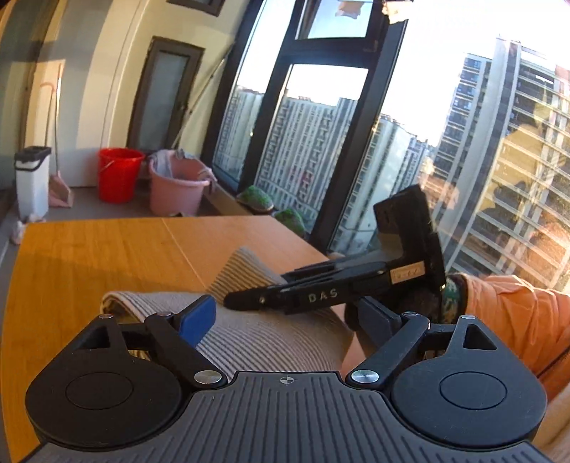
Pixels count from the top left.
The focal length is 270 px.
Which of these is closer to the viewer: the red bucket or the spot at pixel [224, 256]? the spot at pixel [224, 256]
